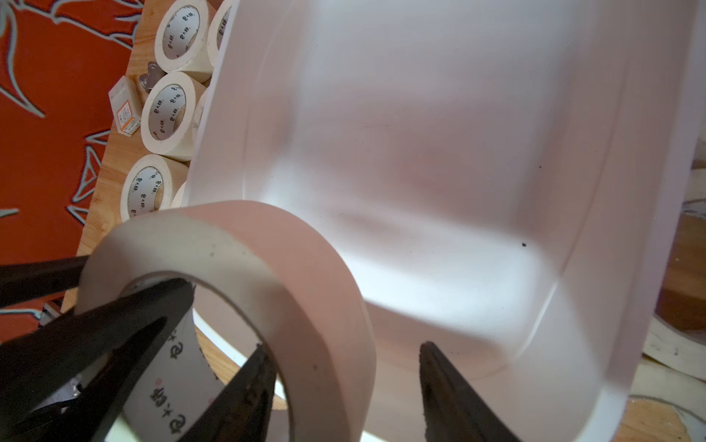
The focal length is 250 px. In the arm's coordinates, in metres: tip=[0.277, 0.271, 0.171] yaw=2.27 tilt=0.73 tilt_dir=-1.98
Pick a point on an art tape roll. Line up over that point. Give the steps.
Art tape roll: at (177, 91)
Where the gripper would land: (405, 302)
Error right in the picture ≈ -0.318 m
Error up in the picture ≈ 0.265 m
Picture right, in the arm's axes = (cos(yaw), sin(yaw)) = (cos(2.27), sin(2.27)) = (-0.644, 0.765)
Picture up, in the arm's axes = (-sin(yaw), cos(yaw)) = (-0.765, -0.644)
Move = error right * picture right + error up * picture up = -0.318 * (-0.644, 0.765) + 0.265 * (-0.765, -0.644) = (0.002, -0.414) m
Target = tip + move = (0.277, 0.271) + (0.002, -0.414) = (0.279, -0.143) m
Length of the move = sqrt(0.002^2 + (-0.414)^2) = 0.414 m
Lined up already (within 0.02 m)? 0.414 >= 0.02, so no
